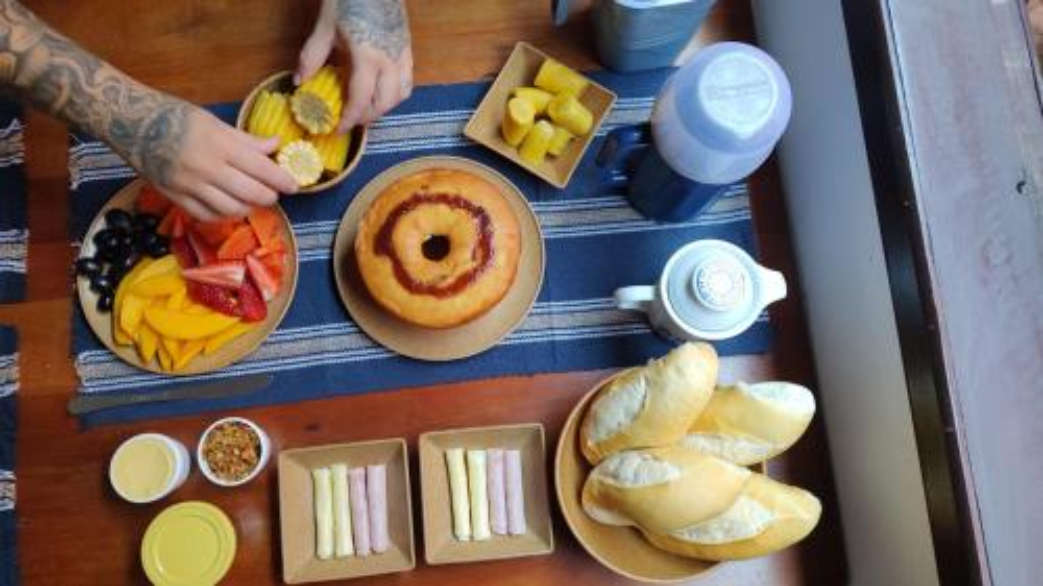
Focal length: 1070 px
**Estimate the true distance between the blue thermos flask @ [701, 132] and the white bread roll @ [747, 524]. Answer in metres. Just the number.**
0.41

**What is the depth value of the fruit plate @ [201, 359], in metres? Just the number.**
1.26

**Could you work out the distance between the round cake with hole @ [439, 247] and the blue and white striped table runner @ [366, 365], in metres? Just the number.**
0.17

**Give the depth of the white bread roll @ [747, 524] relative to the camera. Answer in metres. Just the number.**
1.09

